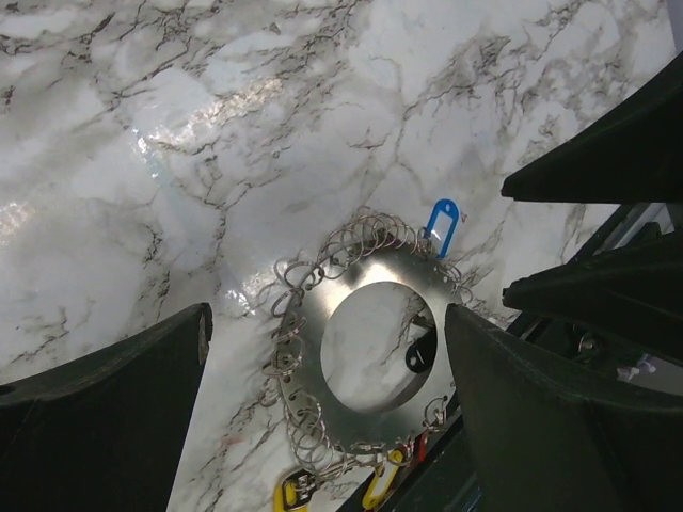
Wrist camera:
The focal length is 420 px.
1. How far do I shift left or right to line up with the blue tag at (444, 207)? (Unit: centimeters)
8.0 centimeters to the right
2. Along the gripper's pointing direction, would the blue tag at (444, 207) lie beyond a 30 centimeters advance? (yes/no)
No
